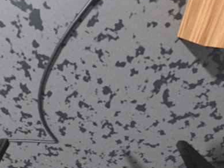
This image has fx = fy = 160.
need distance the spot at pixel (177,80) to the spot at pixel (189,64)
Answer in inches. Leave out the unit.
0.8
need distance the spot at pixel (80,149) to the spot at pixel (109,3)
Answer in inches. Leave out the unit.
7.2
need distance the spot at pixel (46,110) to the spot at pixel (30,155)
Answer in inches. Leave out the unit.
3.5
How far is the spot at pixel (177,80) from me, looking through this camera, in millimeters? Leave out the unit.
187
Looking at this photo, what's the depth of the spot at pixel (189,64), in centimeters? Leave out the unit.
18.0
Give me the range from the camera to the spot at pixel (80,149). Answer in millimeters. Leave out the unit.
222
